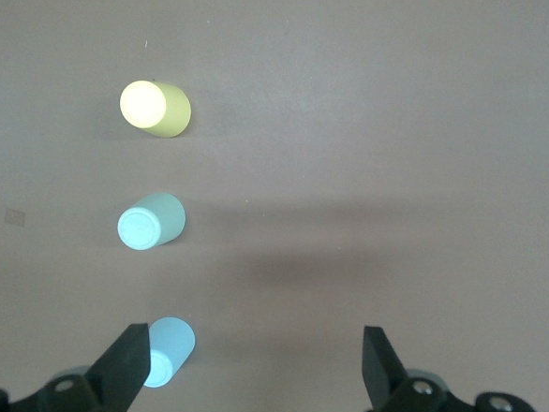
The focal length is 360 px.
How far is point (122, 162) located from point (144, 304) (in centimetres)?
22.2

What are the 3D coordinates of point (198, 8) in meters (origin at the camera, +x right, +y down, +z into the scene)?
(-0.106, -0.273, 0.499)

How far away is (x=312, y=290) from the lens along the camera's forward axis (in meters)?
0.557

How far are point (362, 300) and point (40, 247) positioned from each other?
501 millimetres

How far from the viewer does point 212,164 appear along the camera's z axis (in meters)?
0.533

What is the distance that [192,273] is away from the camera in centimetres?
56.1

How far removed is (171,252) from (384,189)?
33.3 centimetres

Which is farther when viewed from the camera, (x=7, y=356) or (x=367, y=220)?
(x=7, y=356)

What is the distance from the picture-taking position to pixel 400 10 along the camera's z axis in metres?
0.489

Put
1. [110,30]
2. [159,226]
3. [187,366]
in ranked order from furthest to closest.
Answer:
[187,366], [110,30], [159,226]

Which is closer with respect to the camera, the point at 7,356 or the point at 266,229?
the point at 266,229

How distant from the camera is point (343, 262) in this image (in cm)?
54.8

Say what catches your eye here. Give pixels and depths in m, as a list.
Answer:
- light blue cup (170, 347): 0.515 m

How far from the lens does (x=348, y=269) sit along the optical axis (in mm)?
549

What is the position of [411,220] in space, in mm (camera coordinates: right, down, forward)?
(204, 22, 534)

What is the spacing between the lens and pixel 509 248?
1.753 feet

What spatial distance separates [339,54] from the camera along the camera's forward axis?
0.501 meters

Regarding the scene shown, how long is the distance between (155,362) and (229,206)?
0.237 meters
